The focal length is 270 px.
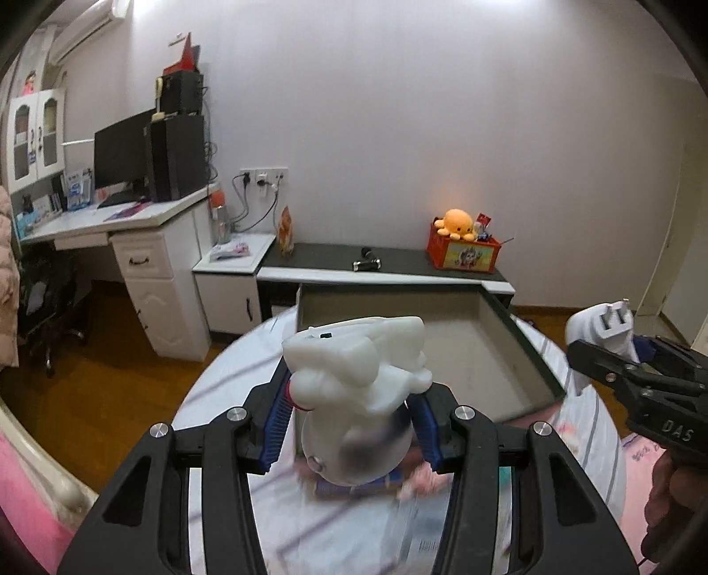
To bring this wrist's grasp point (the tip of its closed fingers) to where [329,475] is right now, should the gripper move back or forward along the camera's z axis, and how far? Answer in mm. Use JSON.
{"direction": "back", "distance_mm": 44}

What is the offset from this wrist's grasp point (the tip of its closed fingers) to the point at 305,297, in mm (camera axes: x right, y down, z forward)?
(-56, -26, 234)

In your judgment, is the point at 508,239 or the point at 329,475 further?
the point at 508,239

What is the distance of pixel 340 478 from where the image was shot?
85 mm

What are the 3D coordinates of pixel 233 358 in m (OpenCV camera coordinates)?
(-0.141, 0.083, 0.312)

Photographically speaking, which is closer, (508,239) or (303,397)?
(303,397)

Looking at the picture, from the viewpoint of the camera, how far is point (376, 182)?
1238 millimetres

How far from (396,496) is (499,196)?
1495mm

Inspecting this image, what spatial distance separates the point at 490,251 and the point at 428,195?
16.22 inches

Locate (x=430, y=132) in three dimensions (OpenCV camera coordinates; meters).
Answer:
(0.396, -0.757, 1.096)

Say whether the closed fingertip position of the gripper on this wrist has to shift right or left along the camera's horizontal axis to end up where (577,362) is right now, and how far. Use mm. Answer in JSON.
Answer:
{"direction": "right", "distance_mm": 137}

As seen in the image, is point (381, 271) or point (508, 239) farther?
point (508, 239)

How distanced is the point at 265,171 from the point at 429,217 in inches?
33.58

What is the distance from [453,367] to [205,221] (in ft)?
3.987

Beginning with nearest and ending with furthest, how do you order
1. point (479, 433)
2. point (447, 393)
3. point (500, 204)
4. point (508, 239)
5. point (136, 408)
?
1. point (479, 433)
2. point (447, 393)
3. point (136, 408)
4. point (500, 204)
5. point (508, 239)

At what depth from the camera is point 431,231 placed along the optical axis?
1311 millimetres

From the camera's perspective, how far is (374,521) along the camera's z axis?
0.165 metres

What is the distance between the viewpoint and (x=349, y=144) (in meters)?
1.140

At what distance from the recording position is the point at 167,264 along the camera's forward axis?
869mm

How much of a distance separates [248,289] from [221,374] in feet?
2.840

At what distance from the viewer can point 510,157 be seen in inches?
44.33

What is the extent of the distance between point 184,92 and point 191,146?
26.2cm

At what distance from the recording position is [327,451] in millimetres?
80

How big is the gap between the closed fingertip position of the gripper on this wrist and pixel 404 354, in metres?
0.047

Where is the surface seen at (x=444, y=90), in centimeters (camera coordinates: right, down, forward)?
(45.7, -95.5, 97.1)

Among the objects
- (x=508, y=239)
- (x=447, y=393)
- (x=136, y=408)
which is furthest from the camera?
(x=508, y=239)

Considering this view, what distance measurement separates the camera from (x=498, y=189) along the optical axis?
4.039 ft
